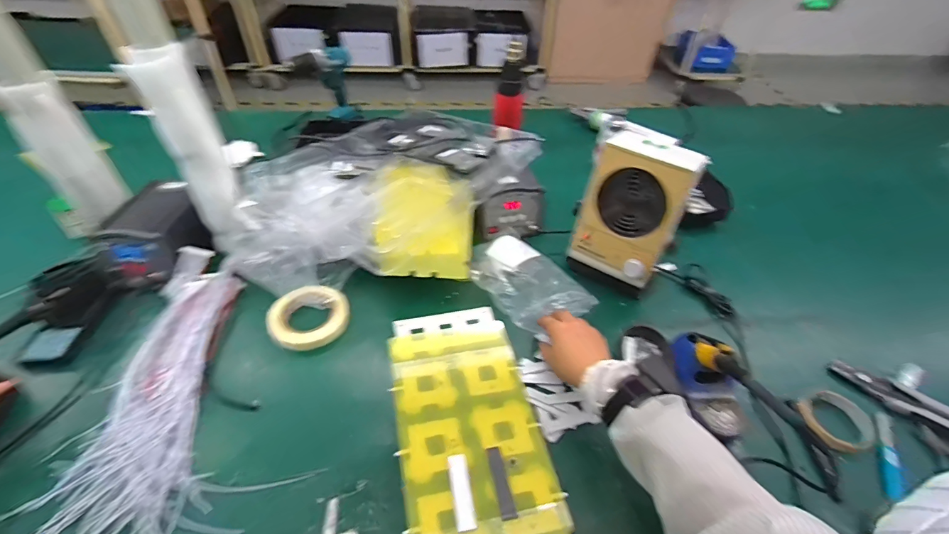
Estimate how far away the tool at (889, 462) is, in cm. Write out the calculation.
Edge pixels: (878, 411), (897, 501)
True size across the view ≈ 12.4 cm
Size in pixels = √((897 - 878)² + (501 - 411)²) = 92 px
Focal length ≈ 420 px
Depth = focal length · true size / size in pixels = 420 · 12.4 / 92 = 56.6 cm
